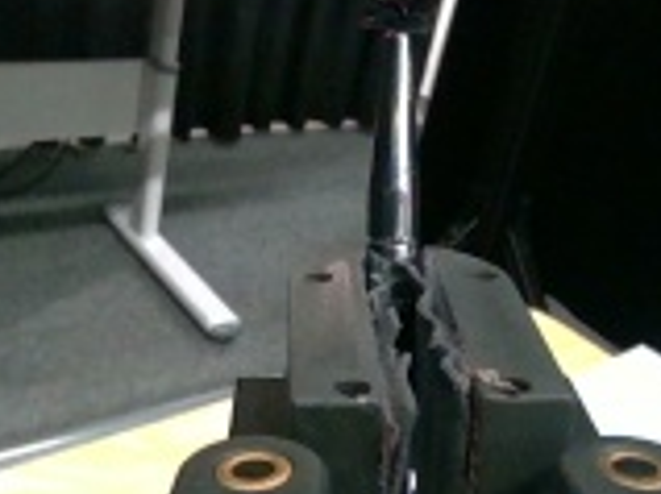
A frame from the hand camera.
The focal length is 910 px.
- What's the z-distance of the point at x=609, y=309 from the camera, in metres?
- Around 1.475 metres.
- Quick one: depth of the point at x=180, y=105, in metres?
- Around 2.363 metres.
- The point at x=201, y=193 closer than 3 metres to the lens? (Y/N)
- Y.
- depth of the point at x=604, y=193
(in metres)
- Around 1.463 metres.
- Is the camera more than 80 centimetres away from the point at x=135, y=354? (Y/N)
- Y.
